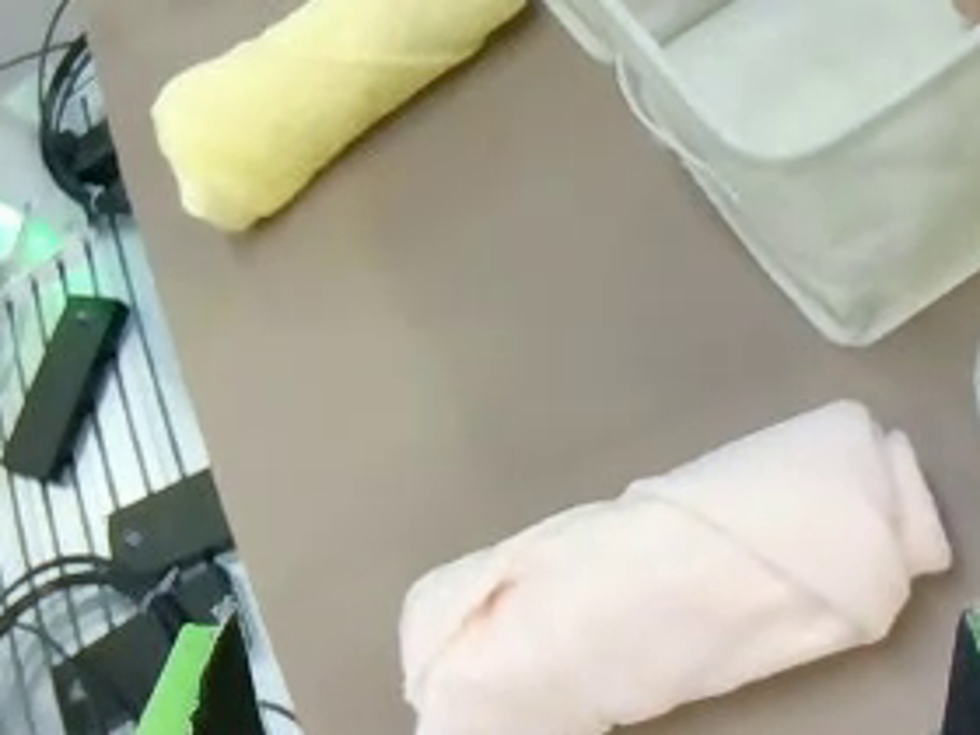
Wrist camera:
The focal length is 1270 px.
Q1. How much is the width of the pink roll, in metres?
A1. 0.083 m.

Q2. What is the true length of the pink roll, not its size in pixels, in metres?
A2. 0.211 m.

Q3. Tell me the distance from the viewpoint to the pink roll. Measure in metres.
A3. 0.443 m.

